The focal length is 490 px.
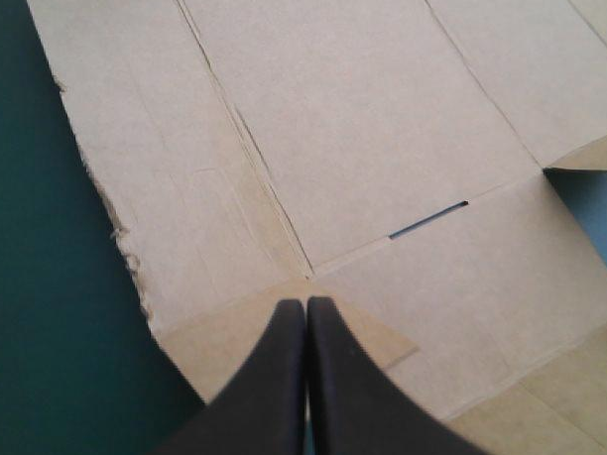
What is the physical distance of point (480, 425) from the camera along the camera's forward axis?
0.283 m

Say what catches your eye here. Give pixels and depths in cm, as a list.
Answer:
- sheet (122, 240): 29.4 cm

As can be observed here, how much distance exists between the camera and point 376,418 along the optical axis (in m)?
0.070

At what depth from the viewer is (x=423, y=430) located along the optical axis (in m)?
0.067

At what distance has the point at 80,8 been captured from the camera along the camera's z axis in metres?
0.347

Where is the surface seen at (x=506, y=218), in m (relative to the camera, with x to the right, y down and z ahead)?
(0.133, -0.006, 0.325)

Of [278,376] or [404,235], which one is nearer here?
[278,376]

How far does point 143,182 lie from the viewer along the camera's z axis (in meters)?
0.309

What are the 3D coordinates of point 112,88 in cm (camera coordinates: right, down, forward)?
(-12.9, -9.4, 32.9)

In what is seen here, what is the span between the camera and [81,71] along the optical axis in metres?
0.329

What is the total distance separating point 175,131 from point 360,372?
10.79 inches

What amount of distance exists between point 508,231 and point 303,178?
0.138 metres

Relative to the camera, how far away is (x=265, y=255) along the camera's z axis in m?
0.303

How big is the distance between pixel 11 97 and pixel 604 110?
40.7 cm

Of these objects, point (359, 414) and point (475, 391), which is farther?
point (475, 391)

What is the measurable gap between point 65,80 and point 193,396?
22.0cm

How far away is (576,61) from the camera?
0.363 metres

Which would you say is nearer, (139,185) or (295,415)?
(295,415)
